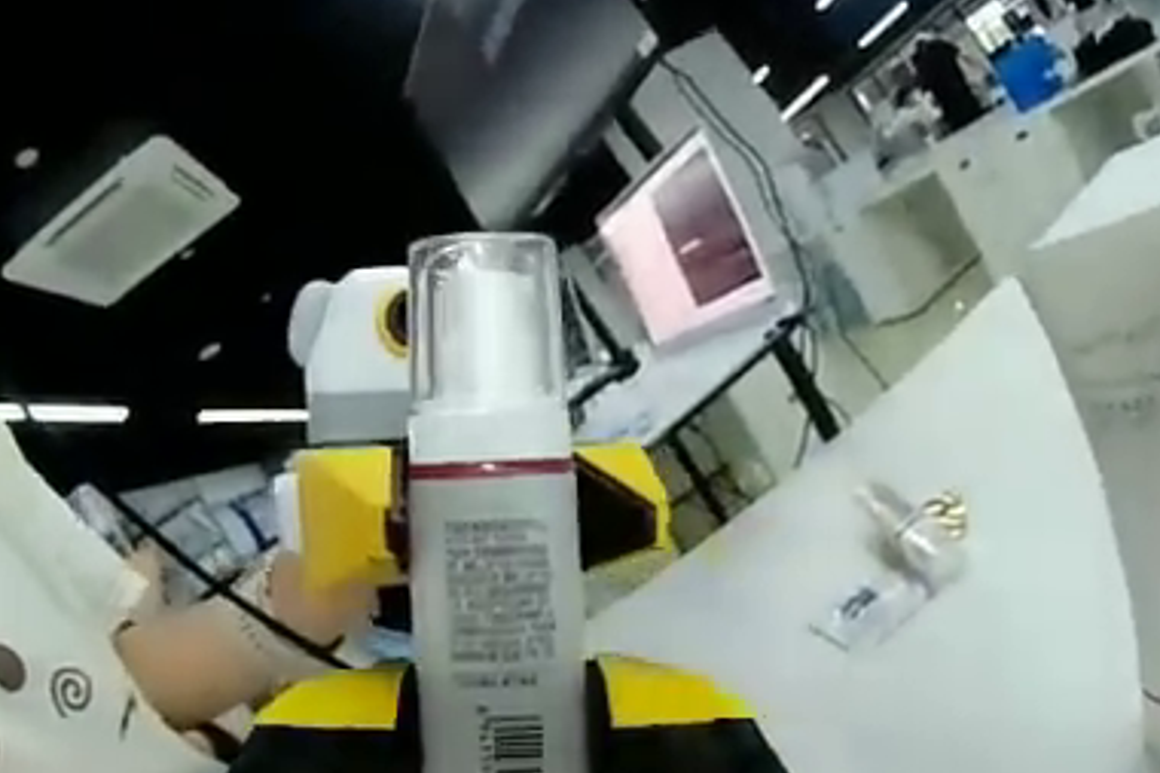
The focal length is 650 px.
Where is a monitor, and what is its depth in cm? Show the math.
Location: (679, 239)
Edge pixels: (647, 172), (718, 325)
Apparent span = √((718 − 647)² + (325 − 172)²) = 169 px
Real span ≈ 22.5 cm
Depth = focal length × real span ÷ apparent span = 650 × 22.5 ÷ 169 = 86.5 cm
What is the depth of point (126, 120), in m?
2.108
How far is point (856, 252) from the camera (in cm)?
337.6
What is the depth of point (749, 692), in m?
0.340
